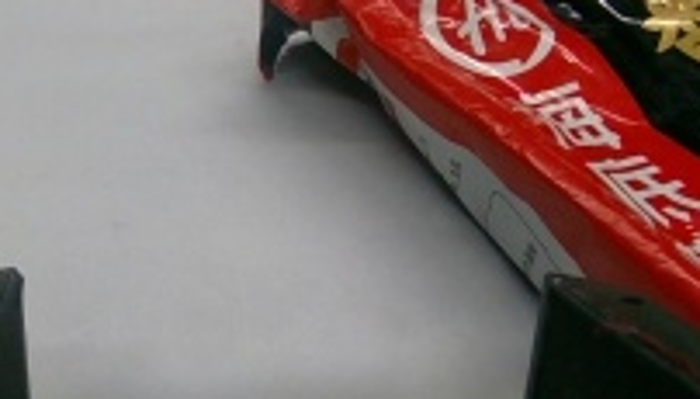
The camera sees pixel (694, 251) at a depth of 13.0 cm.
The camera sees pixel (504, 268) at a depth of 15.7 cm.
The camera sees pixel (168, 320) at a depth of 13.6 cm.
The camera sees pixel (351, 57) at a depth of 16.2 cm.
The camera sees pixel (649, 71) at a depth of 16.5 cm.
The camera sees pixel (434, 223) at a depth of 16.3 cm.
